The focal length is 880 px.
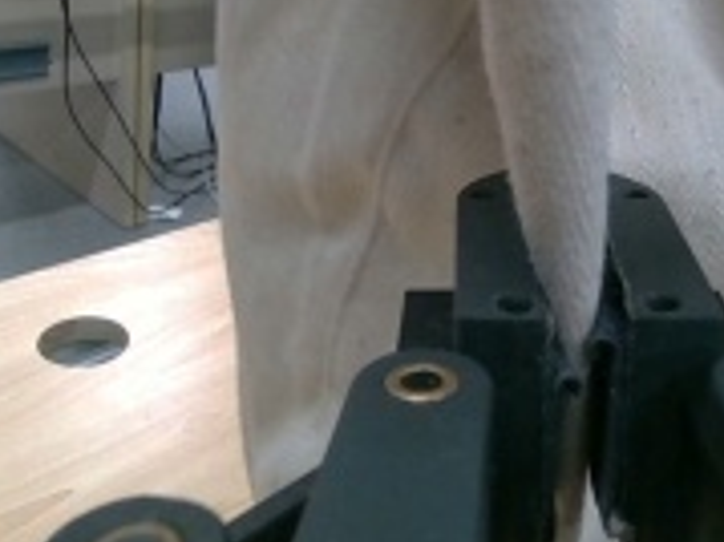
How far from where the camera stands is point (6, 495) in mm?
435

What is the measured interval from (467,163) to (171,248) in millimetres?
512

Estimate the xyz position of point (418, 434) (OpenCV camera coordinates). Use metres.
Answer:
(0.004, 0.012, 0.066)

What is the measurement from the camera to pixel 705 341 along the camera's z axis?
0.250 feet

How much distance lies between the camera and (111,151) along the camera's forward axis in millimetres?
1733

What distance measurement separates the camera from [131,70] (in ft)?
5.43

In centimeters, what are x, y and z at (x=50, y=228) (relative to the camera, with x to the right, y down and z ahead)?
(-59.6, -8.7, 177.6)

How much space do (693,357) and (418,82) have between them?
83mm

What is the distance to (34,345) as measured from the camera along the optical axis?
1.737ft

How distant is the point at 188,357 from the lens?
1.750 ft

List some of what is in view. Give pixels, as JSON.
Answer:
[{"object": "cream cloth", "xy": [556, 115]}]

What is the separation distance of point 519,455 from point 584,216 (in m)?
0.03

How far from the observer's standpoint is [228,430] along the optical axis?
487mm

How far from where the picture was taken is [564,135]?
3.55 inches

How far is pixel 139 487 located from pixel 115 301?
16.2cm
